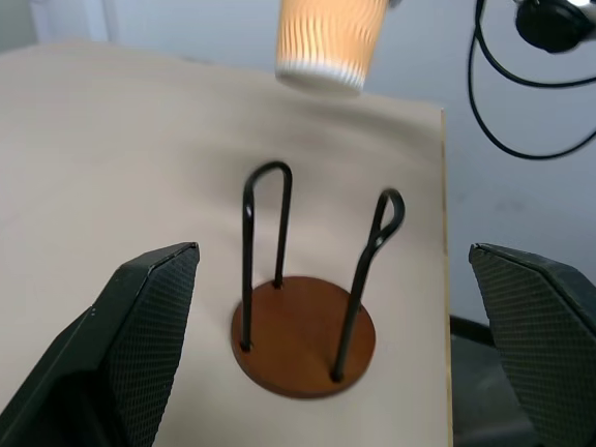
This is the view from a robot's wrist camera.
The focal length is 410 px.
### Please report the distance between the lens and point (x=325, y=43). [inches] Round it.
10 inches

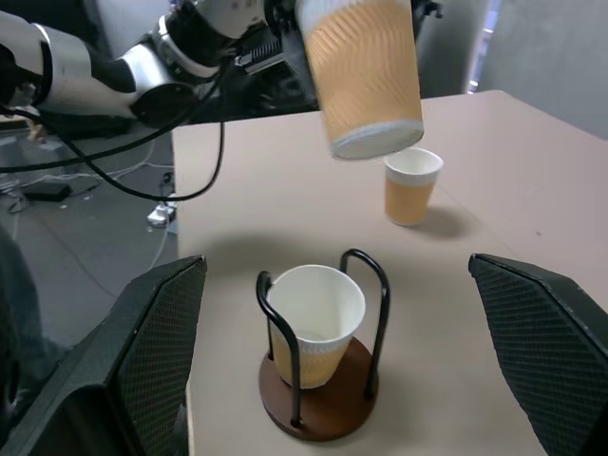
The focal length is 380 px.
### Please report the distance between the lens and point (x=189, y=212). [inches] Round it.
21 inches

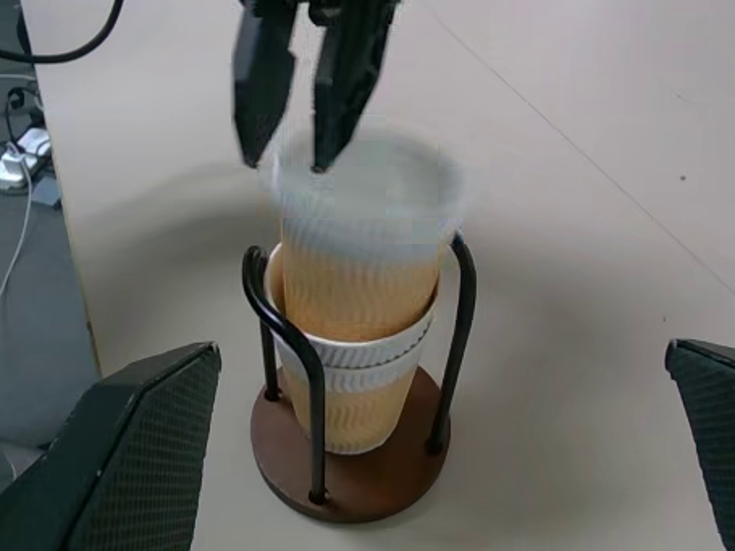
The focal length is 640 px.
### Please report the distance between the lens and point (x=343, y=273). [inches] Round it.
9 inches

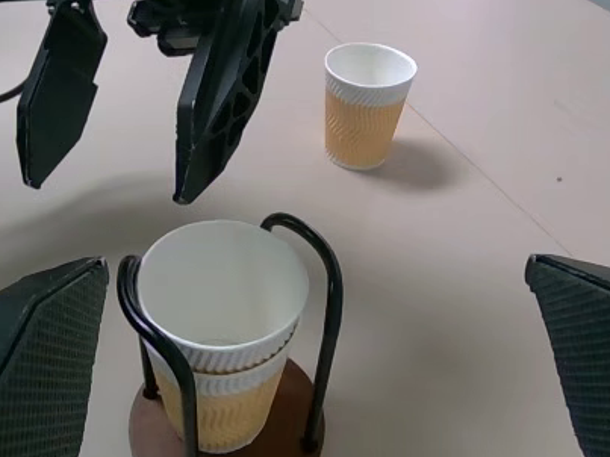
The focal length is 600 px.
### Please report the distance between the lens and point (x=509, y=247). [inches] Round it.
18 inches

